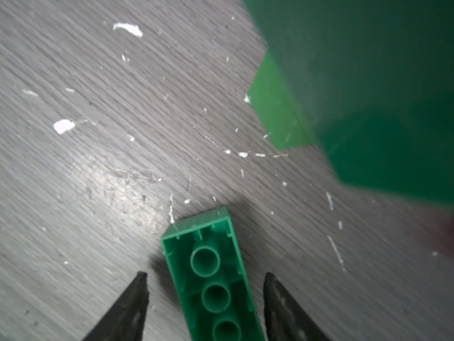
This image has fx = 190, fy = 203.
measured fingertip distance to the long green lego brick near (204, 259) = 16 millimetres
